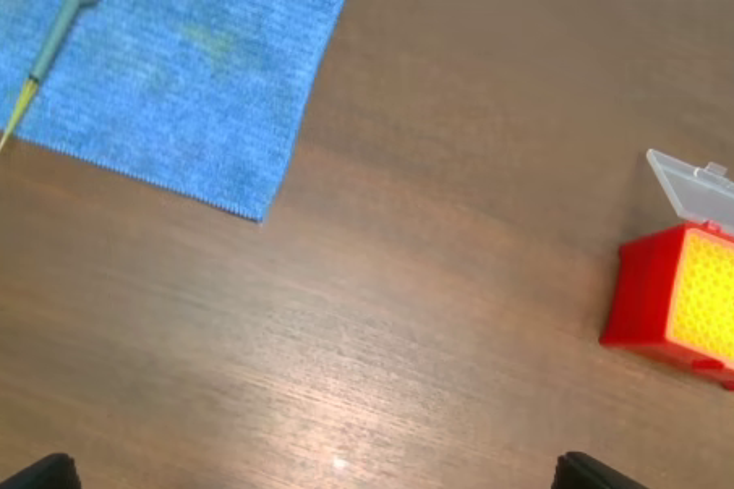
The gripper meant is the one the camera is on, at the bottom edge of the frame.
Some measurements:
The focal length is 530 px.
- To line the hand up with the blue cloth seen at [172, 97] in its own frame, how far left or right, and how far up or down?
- left by 10.8cm / up by 3.4cm
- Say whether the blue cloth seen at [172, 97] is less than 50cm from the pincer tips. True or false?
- true
